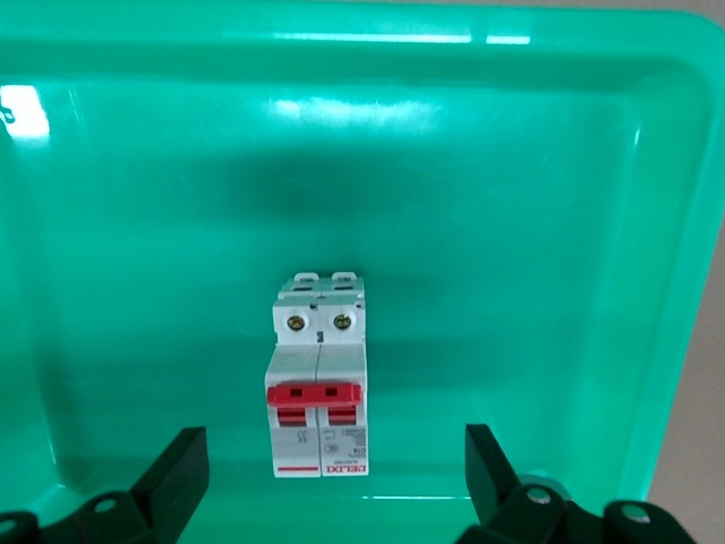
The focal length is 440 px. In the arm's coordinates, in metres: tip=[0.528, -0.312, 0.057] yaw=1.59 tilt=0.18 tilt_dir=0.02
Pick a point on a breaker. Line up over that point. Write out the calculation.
Breaker: at (315, 380)
Where the gripper would land: (336, 433)
Gap right in the image ≈ -0.007 m
Gap up in the image ≈ 0.025 m
Image right, in the arm's axes = (cos(yaw), sin(yaw)) = (cos(1.59), sin(1.59)) = (-0.019, 1.000)
Image up, in the arm's axes = (-sin(yaw), cos(yaw)) = (-1.000, -0.019)
Move = gap right × image right + gap up × image up = -0.007 × (-0.019, 1.000) + 0.025 × (-1.000, -0.019) = (-0.025, -0.007) m
New position = tip + move = (0.528, -0.312) + (-0.025, -0.007) = (0.503, -0.319) m
Distance to move = √((-0.025)² + (-0.007)²) = 0.026 m
Lined up to begin with (within 0.02 m)? 0.026 ≥ 0.02, so no
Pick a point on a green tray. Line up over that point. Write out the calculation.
Green tray: at (512, 167)
Where the gripper would land: (336, 433)
Gap right in the image ≈ 0.078 m
Gap up in the image ≈ 0.093 m
Image right, in the arm's axes = (cos(yaw), sin(yaw)) = (cos(1.59), sin(1.59)) = (-0.019, 1.000)
Image up, in the arm's axes = (-sin(yaw), cos(yaw)) = (-1.000, -0.019)
Move = gap right × image right + gap up × image up = 0.078 × (-0.019, 1.000) + 0.093 × (-1.000, -0.019) = (-0.094, 0.076) m
New position = tip + move = (0.528, -0.312) + (-0.094, 0.076) = (0.434, -0.236) m
Distance to move = √((-0.094)² + 0.076²) = 0.121 m
Lined up to begin with (within 0.02 m)? 0.121 ≥ 0.02, so no
